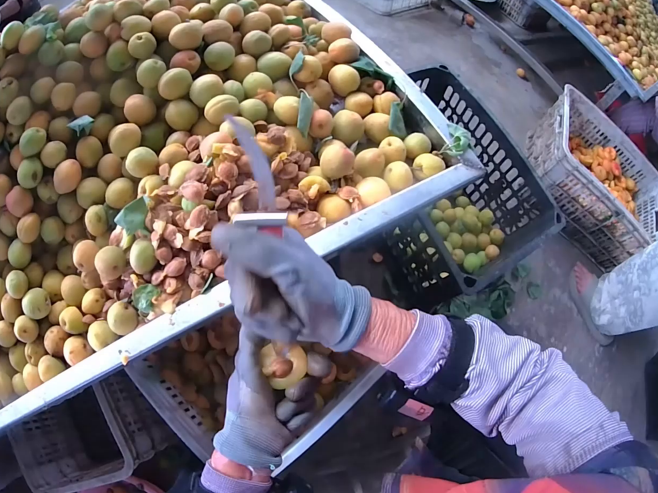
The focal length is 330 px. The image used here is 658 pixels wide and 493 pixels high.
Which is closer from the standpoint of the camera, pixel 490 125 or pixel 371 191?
pixel 371 191

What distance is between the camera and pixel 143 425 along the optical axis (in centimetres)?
51.6

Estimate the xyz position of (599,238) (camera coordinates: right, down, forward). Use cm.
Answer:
(94.9, -5.4, 86.0)

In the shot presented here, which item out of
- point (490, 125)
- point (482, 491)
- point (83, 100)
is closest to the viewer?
point (482, 491)

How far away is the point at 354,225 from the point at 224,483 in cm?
28.0

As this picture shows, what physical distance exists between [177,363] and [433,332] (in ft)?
1.589

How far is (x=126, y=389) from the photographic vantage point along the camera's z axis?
0.551m

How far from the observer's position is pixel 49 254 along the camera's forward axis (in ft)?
1.126

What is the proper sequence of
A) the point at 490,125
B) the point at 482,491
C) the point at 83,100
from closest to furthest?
1. the point at 482,491
2. the point at 83,100
3. the point at 490,125

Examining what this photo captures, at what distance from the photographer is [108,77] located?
348mm

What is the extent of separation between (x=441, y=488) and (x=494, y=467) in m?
0.068

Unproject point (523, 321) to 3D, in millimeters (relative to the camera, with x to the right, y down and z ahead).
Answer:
(576, 205, 827)

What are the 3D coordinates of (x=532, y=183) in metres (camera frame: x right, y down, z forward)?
(0.467, -0.153, 0.640)

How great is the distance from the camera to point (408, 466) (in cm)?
40.6

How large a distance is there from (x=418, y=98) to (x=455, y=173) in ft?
0.391

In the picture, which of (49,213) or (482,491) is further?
(49,213)

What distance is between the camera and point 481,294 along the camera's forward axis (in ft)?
2.714

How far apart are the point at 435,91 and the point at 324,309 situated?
741mm

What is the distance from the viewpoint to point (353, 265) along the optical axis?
822 mm

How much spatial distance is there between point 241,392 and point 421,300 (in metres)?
0.619

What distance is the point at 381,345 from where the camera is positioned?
24.5 centimetres

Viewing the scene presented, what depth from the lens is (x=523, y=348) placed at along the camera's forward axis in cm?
23.7

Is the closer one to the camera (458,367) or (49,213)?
(458,367)
